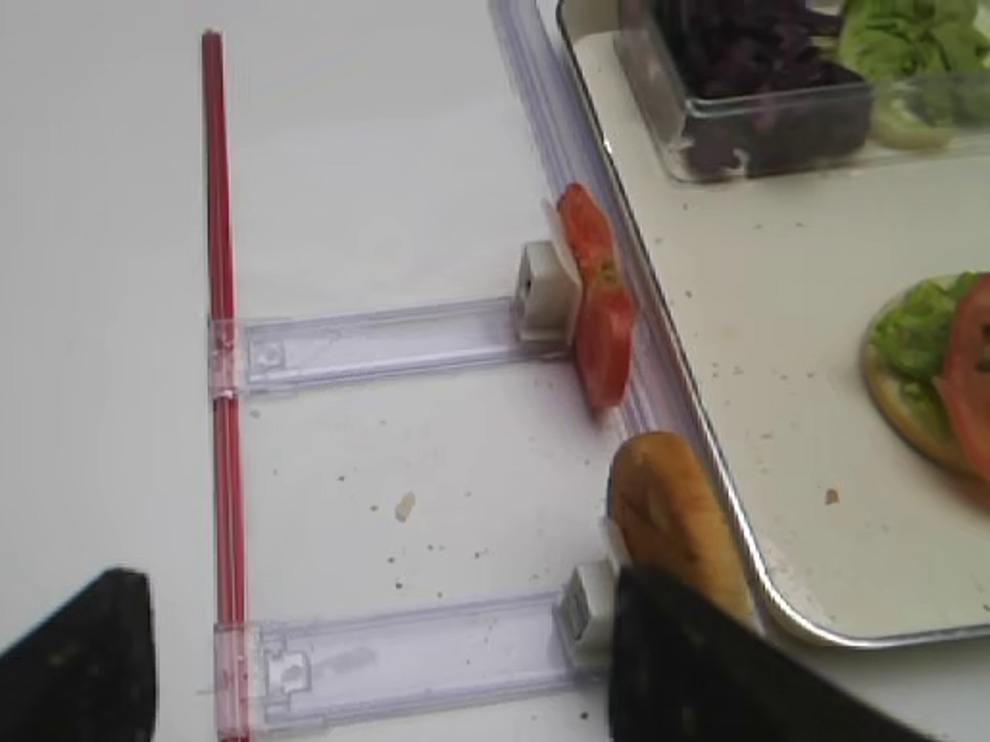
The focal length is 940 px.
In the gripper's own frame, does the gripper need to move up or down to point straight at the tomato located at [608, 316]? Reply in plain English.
It's down in the gripper's frame.

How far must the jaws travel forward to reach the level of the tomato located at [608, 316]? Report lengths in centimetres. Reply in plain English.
Approx. 23.3 cm.

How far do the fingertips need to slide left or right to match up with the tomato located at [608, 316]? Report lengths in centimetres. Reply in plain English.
My estimate is 8.6 cm right.

